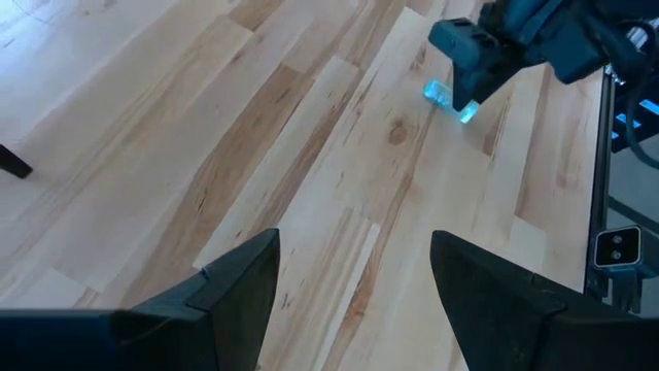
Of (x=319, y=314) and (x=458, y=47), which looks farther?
(x=458, y=47)

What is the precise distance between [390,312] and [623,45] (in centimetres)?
29.1

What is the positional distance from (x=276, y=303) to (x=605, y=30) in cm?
34.8

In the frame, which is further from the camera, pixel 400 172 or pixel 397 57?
pixel 397 57

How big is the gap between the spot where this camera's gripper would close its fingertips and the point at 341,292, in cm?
19.9

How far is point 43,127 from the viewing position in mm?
285

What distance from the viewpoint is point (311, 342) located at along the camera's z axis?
274 mm

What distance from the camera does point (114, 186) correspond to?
0.924 ft

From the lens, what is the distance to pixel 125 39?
1.098 ft

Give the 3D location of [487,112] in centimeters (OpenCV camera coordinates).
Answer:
(19.5, -9.5, 41.6)

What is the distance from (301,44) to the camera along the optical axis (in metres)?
0.386

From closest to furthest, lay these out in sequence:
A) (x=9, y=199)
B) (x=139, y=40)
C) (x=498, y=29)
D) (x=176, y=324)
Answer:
(x=176, y=324) < (x=9, y=199) < (x=498, y=29) < (x=139, y=40)

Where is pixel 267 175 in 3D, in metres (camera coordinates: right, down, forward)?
(-0.062, -0.012, 0.317)

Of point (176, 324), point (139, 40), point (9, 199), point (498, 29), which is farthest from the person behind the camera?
point (139, 40)

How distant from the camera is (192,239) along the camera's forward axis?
0.922ft

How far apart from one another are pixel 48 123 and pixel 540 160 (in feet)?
1.698

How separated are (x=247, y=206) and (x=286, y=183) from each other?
43 mm

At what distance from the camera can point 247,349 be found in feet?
0.250

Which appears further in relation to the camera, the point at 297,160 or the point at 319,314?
the point at 297,160

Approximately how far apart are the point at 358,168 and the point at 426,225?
0.090 m

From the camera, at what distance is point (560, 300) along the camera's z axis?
6.3 cm

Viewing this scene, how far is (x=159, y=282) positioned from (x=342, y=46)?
318 mm

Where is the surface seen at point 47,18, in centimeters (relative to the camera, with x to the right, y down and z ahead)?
(-27.8, -16.6, 32.3)

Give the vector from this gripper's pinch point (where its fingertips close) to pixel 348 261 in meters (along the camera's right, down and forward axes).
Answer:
(0.005, 0.048, 0.197)

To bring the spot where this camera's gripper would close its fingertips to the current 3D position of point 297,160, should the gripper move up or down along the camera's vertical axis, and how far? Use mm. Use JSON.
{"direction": "up", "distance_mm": 47}

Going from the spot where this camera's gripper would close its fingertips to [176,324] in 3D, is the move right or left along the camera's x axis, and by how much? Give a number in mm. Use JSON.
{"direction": "left", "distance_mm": 32}

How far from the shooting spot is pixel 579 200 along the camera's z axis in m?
0.398
